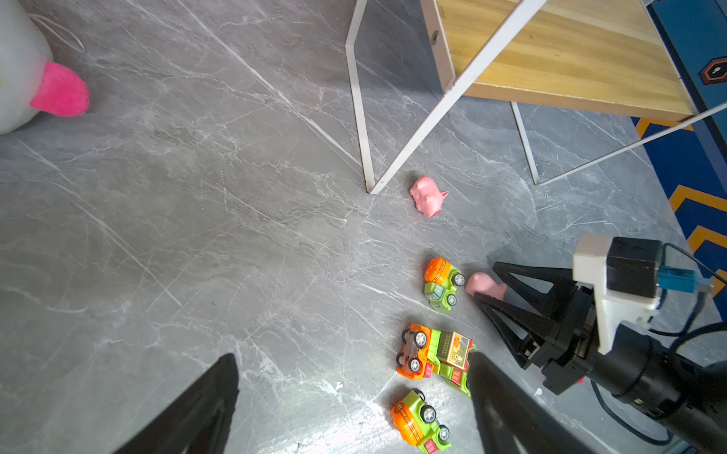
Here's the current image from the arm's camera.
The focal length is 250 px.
How far does the hand need to go straight ahead to be even with the pink pig seen at (484, 285)?
17.2cm.
does the gripper need to shift right to line up with the pink pig seen at (484, 285)
Reply YES or NO.
YES.
